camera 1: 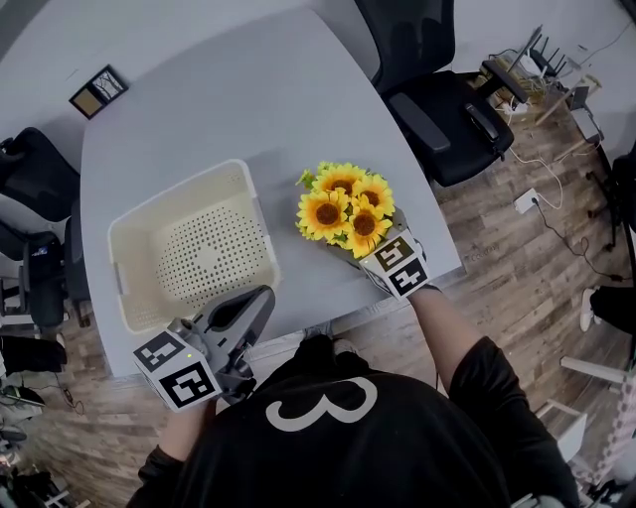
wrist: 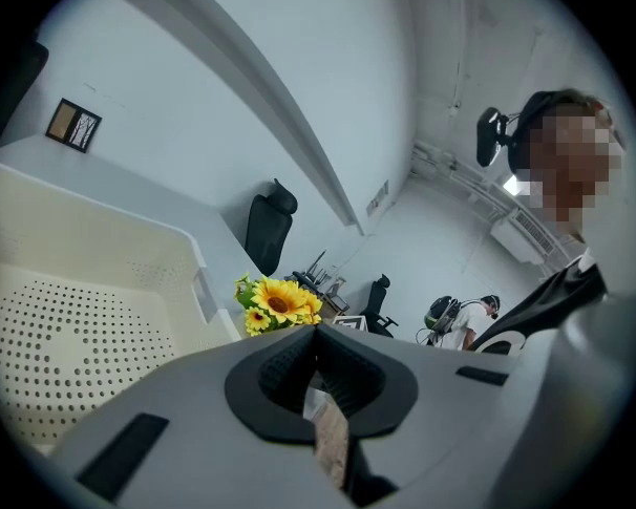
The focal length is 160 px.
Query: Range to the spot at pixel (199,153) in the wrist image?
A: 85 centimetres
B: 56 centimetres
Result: B
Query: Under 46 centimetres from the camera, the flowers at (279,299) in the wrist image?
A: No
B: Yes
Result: B
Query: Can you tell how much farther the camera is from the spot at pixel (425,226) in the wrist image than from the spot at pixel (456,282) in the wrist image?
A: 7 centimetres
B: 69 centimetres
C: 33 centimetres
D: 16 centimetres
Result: C
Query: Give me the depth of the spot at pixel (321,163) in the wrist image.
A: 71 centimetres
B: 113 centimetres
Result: B
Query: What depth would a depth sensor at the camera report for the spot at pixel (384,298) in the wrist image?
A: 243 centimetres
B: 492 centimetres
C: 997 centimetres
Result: A
